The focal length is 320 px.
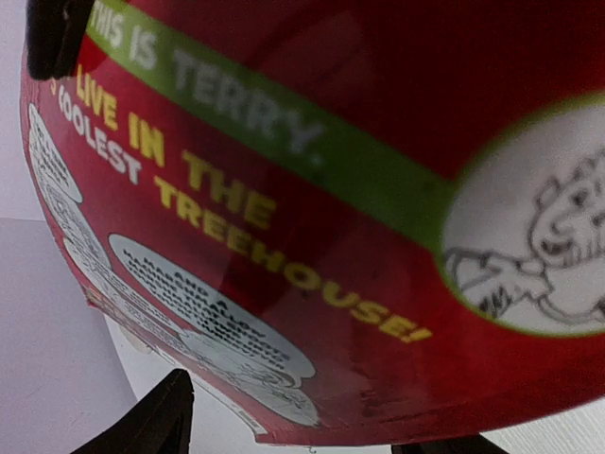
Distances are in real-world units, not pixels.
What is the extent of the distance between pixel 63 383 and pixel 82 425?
72 millimetres

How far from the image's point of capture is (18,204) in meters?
0.486

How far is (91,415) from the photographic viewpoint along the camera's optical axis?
357mm

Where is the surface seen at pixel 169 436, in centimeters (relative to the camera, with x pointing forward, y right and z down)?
(7.4, -3.6, 6.2)

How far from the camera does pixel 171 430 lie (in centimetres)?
7.5

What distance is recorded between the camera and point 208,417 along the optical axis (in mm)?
313

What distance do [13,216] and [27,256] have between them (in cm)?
11.0

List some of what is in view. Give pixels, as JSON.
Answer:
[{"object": "glossy red paperback book", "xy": [312, 237]}]

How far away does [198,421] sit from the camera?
0.325 meters

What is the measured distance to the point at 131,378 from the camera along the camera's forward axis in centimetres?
43.2

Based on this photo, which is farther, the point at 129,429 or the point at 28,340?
the point at 28,340

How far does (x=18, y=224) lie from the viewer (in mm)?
493

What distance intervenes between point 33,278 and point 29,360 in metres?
0.164

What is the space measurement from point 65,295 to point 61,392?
0.619 feet

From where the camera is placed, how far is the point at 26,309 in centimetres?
40.0

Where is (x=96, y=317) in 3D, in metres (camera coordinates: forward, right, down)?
(0.492, -0.359, 0.175)
